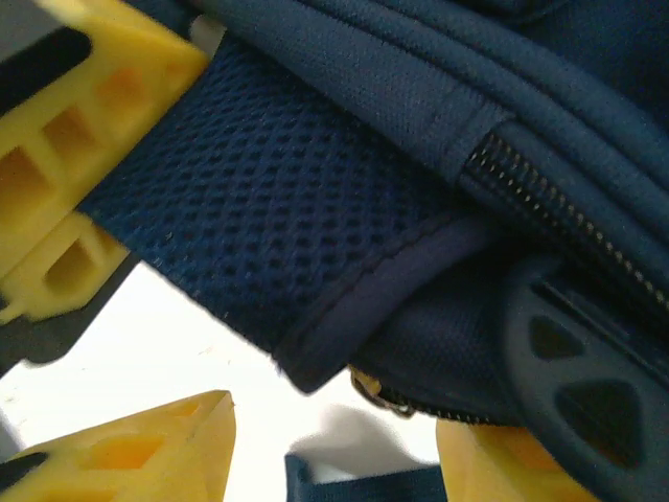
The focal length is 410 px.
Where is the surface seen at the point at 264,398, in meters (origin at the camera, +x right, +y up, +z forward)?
(-0.031, -0.065, 0.184)

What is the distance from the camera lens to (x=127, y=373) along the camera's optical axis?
238 mm

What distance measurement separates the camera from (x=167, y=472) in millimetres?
61

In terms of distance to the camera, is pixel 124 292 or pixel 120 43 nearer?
pixel 120 43

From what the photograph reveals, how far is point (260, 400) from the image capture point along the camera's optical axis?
0.185 m

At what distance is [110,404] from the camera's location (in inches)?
9.50

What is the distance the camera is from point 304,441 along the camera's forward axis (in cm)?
17.1

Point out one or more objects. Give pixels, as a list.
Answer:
- dark plastic fitting (575, 387)
- padded mesh panel (261, 230)

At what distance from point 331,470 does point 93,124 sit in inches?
5.83

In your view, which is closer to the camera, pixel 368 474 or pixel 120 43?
pixel 120 43

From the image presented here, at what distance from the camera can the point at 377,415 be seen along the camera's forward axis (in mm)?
156

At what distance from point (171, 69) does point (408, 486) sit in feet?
0.483

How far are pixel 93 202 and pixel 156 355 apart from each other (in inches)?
6.95

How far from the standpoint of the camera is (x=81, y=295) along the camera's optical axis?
0.078 m

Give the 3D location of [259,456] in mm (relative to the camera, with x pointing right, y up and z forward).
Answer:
(-33, -89, 181)

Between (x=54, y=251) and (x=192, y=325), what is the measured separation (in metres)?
0.154

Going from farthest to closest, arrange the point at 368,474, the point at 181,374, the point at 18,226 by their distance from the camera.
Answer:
the point at 181,374
the point at 368,474
the point at 18,226

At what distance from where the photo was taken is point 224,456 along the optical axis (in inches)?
3.43
